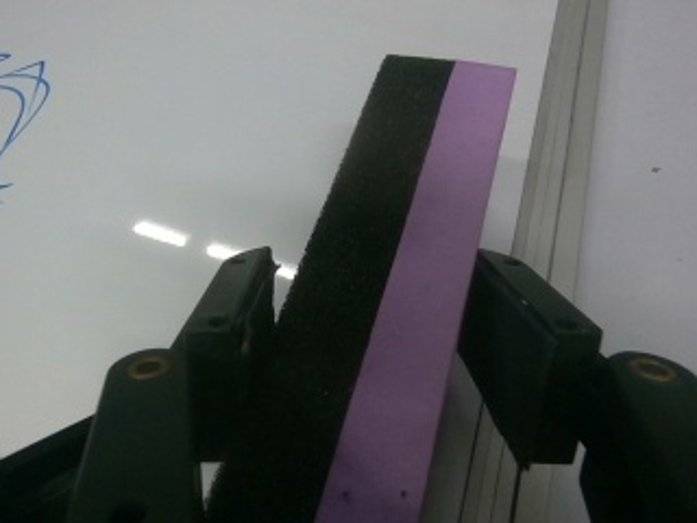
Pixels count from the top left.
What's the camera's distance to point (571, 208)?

Roughly 144 millimeters.

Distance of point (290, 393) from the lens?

Roughly 62 millimeters.

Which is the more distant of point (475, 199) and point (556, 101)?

Point (556, 101).

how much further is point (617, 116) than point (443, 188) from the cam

Roughly 80 millimeters.

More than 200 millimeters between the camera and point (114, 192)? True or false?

False.

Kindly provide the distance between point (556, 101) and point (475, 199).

Roughly 99 millimeters.

